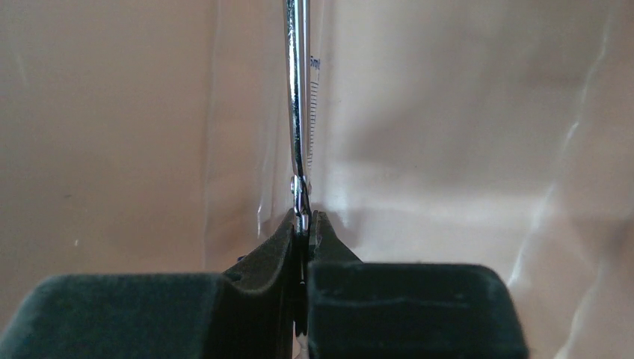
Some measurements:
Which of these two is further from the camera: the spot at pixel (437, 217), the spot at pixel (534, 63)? the spot at pixel (437, 217)
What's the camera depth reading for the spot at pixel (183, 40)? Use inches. roughly 7.6 in
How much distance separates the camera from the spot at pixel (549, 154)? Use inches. roughly 6.2 in
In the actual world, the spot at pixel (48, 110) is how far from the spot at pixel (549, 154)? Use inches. roughly 12.6 in
